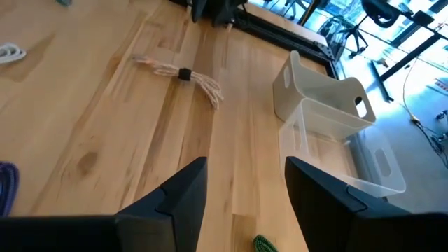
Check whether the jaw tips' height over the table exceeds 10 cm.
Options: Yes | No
Yes
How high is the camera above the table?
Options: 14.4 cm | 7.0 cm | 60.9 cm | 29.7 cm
29.7 cm
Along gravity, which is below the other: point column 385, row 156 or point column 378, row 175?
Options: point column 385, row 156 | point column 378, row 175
point column 378, row 175
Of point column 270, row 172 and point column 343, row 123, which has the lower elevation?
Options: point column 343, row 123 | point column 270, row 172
point column 270, row 172
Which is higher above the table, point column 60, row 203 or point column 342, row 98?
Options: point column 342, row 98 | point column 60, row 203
point column 342, row 98
